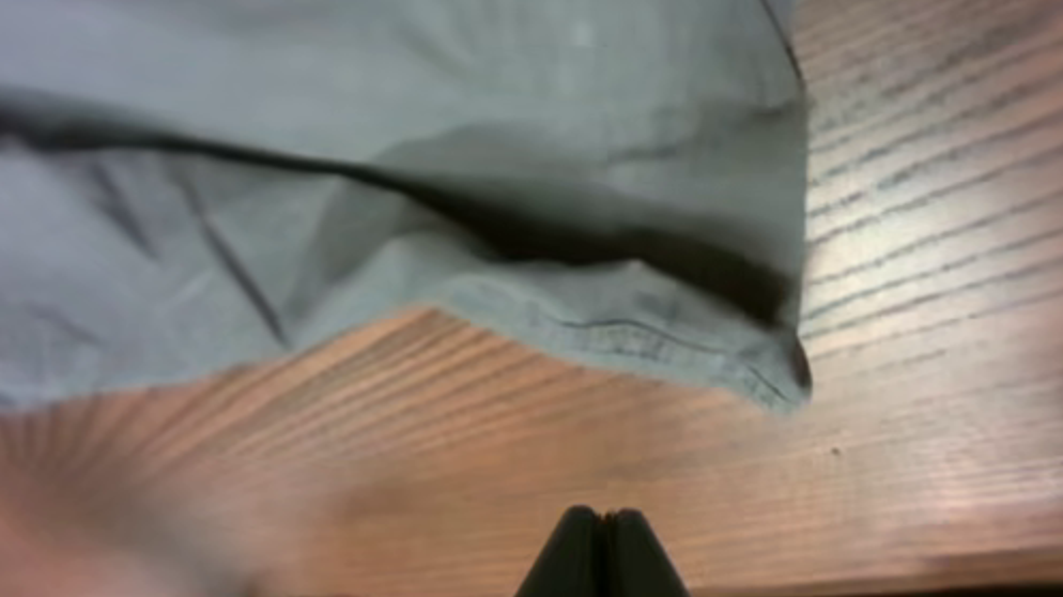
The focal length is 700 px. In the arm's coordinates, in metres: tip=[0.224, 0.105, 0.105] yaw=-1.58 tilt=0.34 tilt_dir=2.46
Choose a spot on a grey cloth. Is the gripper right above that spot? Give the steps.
Grey cloth: at (300, 120)
Spot straight below the gripper: (695, 165)
Error right in the image ≈ -0.103 m
Error up in the image ≈ 0.006 m
Image right, in the arm's axes = (cos(yaw), sin(yaw)) = (cos(-1.58), sin(-1.58)) = (-0.009, -1.000)
Image up, in the arm's axes = (-sin(yaw), cos(yaw)) = (1.000, -0.009)
Move = error right * image right + error up * image up = -0.103 * (-0.009, -1.000) + 0.006 * (1.000, -0.009) = (0.007, 0.103) m
Target = tip + move = (0.224, 0.105) + (0.007, 0.103) = (0.231, 0.208) m
Distance to move = sqrt(0.007^2 + 0.103^2) = 0.103 m
Lined up (within 0.02 m)? 0.103 >= 0.02, so no
